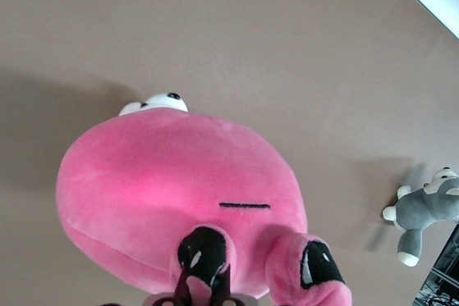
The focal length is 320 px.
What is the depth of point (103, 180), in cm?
19.5
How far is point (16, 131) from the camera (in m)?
0.445
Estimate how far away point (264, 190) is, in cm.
20.1
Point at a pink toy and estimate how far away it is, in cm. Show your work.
Location: (169, 189)
Opposite edges: (149, 292), (285, 162)
Span in pixels = √((285 − 149)² + (292 − 162)²) = 188 px
Real span ≈ 12.1 cm
Depth = focal length × real span ÷ span in pixels = 320 × 12.1 ÷ 188 = 20.6 cm
